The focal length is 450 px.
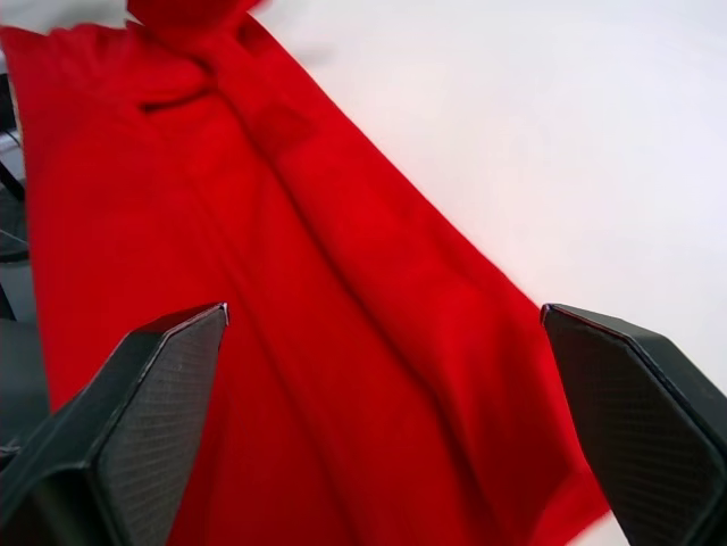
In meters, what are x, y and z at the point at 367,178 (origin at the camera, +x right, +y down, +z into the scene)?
(0.002, -0.041, 0.199)

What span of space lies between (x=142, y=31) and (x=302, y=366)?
0.258 meters

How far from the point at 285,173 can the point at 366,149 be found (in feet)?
0.135

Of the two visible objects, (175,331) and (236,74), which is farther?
(236,74)

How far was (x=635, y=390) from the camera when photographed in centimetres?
6.8

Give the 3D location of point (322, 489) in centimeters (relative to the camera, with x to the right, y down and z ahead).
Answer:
(-1.0, 5.3, 10.7)

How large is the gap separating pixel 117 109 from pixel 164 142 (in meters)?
0.033

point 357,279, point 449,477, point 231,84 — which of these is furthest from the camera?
point 231,84

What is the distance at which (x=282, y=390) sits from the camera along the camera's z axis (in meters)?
0.133

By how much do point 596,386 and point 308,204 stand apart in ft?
0.442

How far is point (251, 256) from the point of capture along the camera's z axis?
0.175m

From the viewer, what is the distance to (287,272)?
0.169 m

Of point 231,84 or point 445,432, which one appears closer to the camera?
point 445,432

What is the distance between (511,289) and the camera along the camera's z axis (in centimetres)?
14.9

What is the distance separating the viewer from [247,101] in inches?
9.50

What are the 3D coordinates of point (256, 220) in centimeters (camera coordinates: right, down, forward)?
(-4.5, -2.1, 18.8)

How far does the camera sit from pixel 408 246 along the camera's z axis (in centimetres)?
16.8

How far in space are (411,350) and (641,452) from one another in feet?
0.222

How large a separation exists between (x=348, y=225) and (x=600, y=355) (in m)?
0.115

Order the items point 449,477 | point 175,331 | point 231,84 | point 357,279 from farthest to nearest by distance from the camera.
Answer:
point 231,84 > point 357,279 > point 449,477 > point 175,331

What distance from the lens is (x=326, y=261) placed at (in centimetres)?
17.1

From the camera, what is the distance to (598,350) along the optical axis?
7.8cm

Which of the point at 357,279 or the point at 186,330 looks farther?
the point at 357,279
